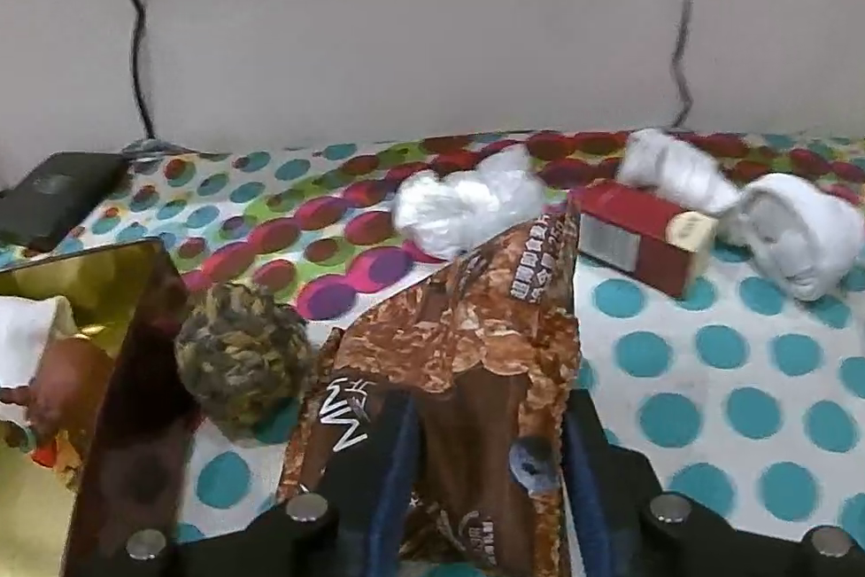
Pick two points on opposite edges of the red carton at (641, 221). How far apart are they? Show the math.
Real size ~ 3.8 cm
Edge pixels: (622, 271), (653, 194)
Apparent size = sqrt((653 - 622)**2 + (271 - 194)**2) = 83 px
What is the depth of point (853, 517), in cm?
14.2
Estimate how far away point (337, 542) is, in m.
0.07
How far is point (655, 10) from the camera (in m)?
0.30
